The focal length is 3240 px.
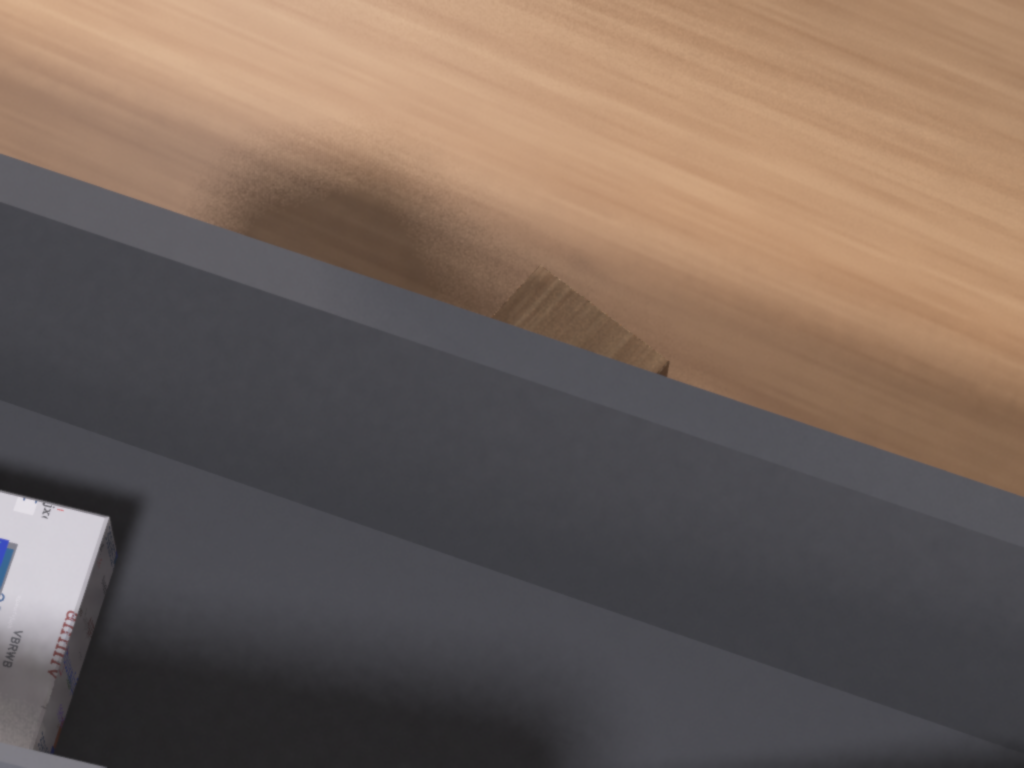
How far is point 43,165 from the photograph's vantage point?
86.7 centimetres

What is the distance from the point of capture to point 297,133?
874mm

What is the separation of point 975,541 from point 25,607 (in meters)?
0.23

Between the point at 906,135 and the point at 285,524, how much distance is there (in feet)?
0.66

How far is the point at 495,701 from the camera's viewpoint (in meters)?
0.80

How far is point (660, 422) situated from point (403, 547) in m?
0.13

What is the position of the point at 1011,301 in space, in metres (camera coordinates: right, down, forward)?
(0.132, -0.022, 0.859)

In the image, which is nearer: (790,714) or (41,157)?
(790,714)

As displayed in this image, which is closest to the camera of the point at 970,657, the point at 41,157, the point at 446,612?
the point at 970,657

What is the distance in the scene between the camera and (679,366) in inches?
33.37

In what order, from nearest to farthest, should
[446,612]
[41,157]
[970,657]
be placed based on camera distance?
[970,657]
[446,612]
[41,157]

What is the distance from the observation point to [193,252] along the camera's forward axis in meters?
0.72

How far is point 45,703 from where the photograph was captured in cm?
77.2

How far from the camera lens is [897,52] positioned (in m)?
0.89

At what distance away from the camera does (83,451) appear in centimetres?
82.9

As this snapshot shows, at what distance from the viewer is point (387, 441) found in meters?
0.77

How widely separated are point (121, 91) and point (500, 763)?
217 millimetres

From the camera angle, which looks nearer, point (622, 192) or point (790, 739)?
point (790, 739)

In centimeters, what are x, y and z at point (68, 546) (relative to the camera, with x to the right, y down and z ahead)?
(-10.8, 4.0, 78.9)

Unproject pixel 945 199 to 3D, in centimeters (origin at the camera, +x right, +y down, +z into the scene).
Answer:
(11.7, -5.0, 87.1)

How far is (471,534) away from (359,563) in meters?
0.03

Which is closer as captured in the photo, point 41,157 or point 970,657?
point 970,657

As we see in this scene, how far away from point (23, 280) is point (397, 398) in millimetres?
94
